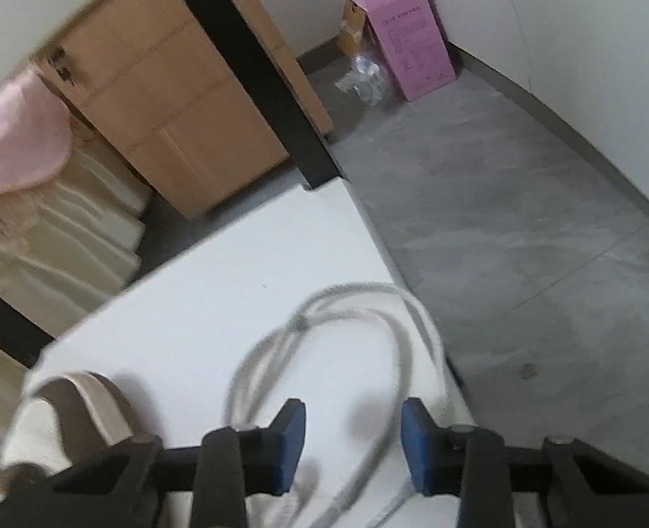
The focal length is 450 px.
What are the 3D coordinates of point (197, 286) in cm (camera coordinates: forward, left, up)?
(29.6, 8.5, -1.4)

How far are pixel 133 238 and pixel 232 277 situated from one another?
28.46 inches

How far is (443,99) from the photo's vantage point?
97.0cm

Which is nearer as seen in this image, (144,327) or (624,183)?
(144,327)

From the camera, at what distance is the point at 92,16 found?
0.659 m

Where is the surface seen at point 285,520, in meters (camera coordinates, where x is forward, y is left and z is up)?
(0.170, 0.018, -0.108)

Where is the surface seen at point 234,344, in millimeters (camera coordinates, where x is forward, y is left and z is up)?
(248, 50, -44)

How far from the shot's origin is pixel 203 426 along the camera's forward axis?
0.734 ft

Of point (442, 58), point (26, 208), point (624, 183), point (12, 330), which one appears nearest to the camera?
point (12, 330)

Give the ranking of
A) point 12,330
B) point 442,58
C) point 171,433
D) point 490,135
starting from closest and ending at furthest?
point 171,433 → point 12,330 → point 490,135 → point 442,58

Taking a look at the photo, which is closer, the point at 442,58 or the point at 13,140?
the point at 13,140

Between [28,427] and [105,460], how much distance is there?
0.637 feet

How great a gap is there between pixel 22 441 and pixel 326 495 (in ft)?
0.564

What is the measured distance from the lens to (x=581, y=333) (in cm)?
54.7

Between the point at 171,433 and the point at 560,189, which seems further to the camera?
the point at 560,189

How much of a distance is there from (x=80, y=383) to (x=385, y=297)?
18.5 centimetres

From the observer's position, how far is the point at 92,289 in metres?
0.703

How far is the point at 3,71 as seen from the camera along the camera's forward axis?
21.2 cm

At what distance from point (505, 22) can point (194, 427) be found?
73.9 cm

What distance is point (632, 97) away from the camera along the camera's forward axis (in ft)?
1.435

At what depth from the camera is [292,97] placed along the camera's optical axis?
0.259 m

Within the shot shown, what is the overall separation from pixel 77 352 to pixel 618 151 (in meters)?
0.696

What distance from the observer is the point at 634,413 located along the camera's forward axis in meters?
0.454
